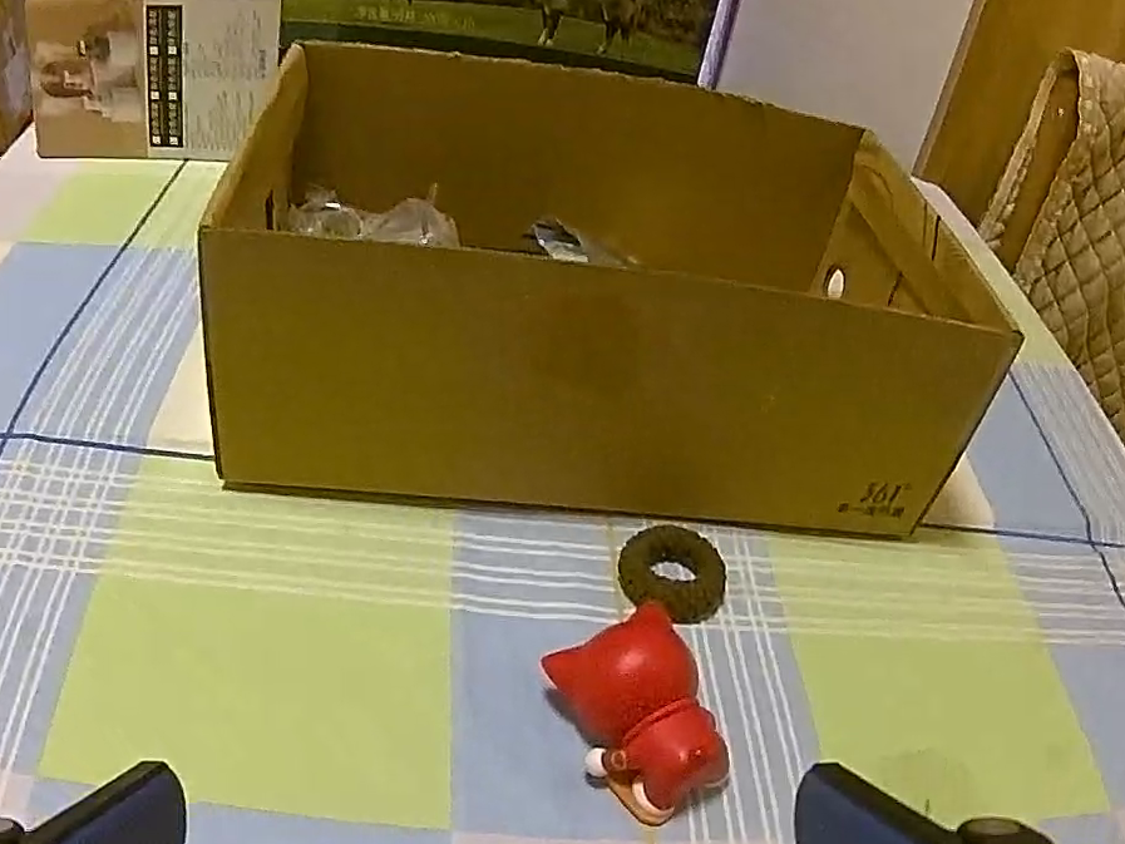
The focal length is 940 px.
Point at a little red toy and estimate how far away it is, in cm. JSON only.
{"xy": [632, 680], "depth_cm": 31.7}
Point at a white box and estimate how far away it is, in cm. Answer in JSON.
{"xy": [152, 40], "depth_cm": 52.4}
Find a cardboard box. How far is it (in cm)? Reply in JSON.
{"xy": [702, 380], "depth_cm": 36.0}
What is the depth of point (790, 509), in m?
0.42
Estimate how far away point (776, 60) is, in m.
1.16
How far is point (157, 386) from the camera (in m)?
0.44
